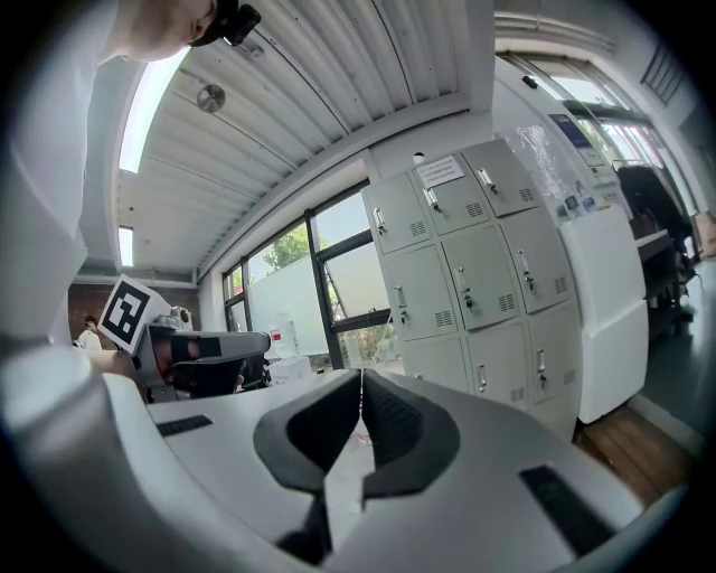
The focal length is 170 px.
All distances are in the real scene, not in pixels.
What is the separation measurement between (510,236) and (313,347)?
85.18 inches

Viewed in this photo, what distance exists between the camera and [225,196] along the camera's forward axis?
5.483 ft

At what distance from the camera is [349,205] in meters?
1.90

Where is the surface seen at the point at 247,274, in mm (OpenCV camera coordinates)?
(-2060, -217, 2734)

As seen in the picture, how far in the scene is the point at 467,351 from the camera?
2.184 ft

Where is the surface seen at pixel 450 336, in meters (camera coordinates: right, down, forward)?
(0.406, 0.226, 0.704)

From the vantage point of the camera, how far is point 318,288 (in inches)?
74.33

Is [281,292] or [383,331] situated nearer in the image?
[383,331]

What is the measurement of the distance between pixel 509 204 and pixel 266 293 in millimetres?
2922

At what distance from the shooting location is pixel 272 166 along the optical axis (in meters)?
1.54

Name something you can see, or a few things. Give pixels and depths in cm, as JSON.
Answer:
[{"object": "lockers", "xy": [470, 269], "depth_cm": 67.0}]

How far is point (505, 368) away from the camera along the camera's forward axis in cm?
58.0

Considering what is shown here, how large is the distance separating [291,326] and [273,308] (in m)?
1.08

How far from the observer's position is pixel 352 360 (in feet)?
6.13

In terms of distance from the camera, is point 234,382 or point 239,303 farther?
point 239,303

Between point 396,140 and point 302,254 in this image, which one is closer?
point 396,140

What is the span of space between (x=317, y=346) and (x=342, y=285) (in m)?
0.83

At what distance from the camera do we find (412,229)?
31.64 inches
